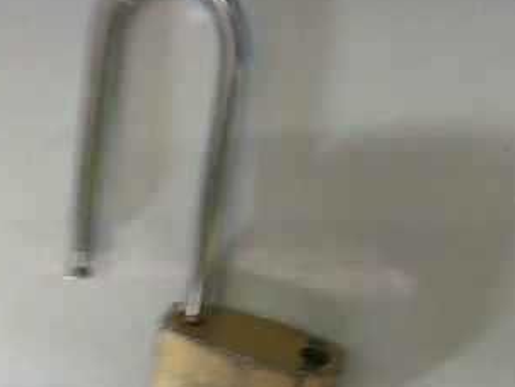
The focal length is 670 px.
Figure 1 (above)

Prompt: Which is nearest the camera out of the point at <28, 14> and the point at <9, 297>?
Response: point at <28, 14>

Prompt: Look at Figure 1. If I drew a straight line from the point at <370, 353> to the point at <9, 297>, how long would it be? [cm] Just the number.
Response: 6.8

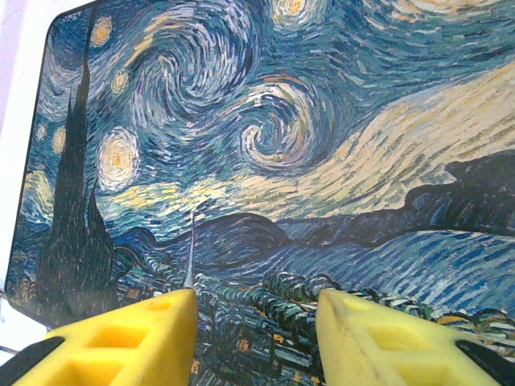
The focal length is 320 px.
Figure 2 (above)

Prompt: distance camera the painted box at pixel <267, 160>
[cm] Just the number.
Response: 10.7

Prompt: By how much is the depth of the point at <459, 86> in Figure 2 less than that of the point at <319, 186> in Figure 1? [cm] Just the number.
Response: 2.2

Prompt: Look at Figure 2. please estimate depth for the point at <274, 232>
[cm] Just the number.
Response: 10.3

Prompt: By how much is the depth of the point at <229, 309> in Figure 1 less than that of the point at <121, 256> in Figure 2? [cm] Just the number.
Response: 2.3

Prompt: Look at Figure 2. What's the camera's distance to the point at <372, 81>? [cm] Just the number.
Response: 9.2

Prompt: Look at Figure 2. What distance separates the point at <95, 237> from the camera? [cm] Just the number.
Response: 14.7

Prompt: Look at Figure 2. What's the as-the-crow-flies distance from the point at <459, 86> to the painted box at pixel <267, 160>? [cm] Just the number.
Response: 5.8

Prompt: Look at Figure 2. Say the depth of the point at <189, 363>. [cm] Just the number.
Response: 8.7

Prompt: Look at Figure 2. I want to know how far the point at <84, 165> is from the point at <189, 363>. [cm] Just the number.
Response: 11.4

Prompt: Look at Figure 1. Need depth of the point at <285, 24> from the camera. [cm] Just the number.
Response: 9.6

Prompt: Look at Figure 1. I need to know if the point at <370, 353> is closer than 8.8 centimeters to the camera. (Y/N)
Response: N

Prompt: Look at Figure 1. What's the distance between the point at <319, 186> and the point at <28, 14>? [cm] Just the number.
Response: 5.2

